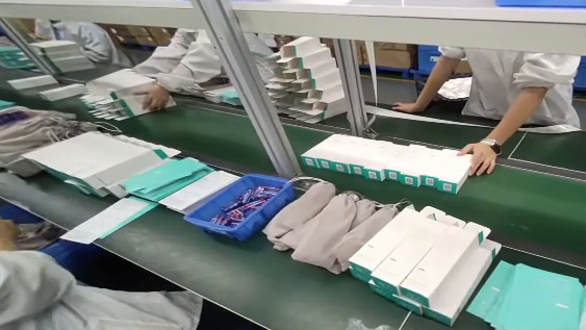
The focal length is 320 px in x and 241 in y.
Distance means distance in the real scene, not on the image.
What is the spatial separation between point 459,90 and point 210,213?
1.344m

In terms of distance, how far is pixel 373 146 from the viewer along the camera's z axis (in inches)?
35.88

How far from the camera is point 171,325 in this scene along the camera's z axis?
807mm

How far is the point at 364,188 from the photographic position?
861 mm

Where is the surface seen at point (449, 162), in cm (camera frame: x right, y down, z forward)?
(38.8, -1.6, 75.8)

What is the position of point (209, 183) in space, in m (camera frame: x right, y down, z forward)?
(-0.185, 0.063, 0.915)

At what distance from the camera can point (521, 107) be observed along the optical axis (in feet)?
2.448

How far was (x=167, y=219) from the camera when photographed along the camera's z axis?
90.1 cm

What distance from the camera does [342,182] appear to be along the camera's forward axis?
0.912m

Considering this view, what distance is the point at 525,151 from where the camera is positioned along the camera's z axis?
853 mm

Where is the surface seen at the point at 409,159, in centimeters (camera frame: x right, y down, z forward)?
(29.7, -2.6, 81.2)

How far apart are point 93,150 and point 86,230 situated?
325 mm

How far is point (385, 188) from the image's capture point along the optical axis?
2.671 feet

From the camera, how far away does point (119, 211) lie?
94.9 centimetres

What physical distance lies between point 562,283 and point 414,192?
1.404 feet
